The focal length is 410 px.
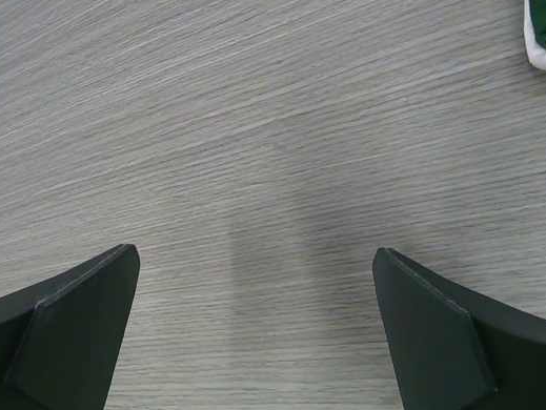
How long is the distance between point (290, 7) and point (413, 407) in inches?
7.69

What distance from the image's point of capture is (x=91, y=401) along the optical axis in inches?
4.30

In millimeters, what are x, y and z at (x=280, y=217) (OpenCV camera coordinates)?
(4, 6, 207)

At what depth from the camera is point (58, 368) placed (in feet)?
0.30

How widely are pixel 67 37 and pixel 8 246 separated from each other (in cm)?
15.4

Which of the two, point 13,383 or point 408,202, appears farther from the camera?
point 408,202

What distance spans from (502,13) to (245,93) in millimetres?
124

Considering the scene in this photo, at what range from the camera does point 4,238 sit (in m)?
0.29

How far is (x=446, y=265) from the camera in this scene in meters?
0.17

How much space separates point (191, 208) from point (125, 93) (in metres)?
0.09

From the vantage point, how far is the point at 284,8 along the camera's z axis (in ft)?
0.73

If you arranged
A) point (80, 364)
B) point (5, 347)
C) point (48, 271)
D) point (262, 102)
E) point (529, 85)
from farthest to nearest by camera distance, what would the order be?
point (48, 271)
point (262, 102)
point (529, 85)
point (80, 364)
point (5, 347)

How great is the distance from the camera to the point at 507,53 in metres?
0.18

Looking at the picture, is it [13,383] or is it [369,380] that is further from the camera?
[369,380]

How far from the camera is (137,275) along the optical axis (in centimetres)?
15.1

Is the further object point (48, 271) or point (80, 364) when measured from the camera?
point (48, 271)

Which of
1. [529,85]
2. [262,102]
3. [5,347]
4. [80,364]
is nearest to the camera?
[5,347]

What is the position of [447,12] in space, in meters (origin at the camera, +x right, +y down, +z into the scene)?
(0.079, -0.087, 0.188)

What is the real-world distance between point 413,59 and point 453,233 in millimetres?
82

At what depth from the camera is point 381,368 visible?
0.587 feet

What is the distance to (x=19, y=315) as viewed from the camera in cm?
8.0

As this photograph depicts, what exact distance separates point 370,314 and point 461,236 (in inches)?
2.02

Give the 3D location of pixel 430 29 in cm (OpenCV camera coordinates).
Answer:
(7.2, -8.0, 19.0)
